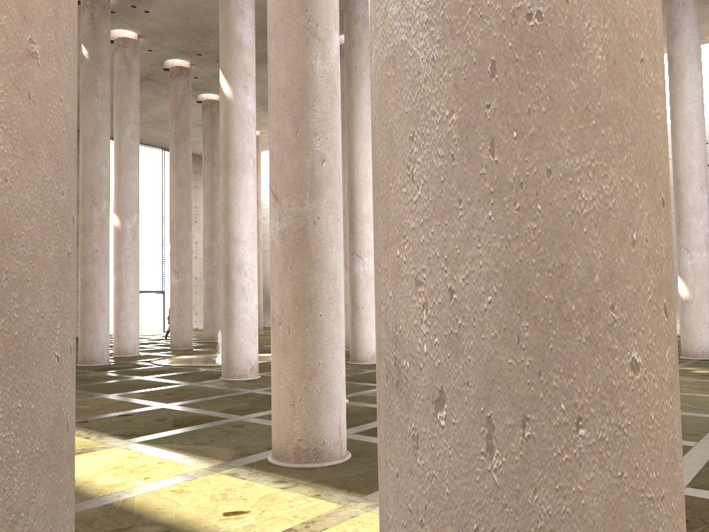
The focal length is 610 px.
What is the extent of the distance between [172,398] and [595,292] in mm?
10327

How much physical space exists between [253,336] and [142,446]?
6174mm

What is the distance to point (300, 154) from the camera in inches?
250

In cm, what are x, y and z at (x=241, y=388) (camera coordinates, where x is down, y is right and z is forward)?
(236, -217, 1183)

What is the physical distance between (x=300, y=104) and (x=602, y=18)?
5.24 metres

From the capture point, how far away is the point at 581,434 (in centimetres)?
132

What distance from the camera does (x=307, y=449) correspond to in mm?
6197

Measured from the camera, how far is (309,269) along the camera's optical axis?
248 inches

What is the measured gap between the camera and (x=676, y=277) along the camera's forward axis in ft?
77.5

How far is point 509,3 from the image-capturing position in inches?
54.5

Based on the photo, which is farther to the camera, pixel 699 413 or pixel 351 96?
pixel 351 96

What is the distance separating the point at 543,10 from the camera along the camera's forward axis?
4.50 feet

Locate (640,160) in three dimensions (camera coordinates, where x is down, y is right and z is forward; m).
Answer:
(-0.24, 0.66, 1.41)

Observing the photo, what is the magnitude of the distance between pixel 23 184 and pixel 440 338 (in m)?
1.53

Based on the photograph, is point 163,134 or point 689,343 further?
point 163,134

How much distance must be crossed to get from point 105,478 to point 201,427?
237 cm

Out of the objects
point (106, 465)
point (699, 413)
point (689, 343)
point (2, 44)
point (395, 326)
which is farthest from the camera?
point (689, 343)

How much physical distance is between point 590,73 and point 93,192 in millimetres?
17466

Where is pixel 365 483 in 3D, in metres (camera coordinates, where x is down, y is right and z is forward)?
(1.98, 0.10, 5.57)

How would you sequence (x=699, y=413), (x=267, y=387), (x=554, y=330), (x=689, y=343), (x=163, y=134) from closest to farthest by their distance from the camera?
1. (x=554, y=330)
2. (x=699, y=413)
3. (x=267, y=387)
4. (x=689, y=343)
5. (x=163, y=134)

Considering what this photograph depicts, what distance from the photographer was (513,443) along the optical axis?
1.34m

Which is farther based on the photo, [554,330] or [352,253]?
[352,253]

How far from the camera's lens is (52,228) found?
217cm
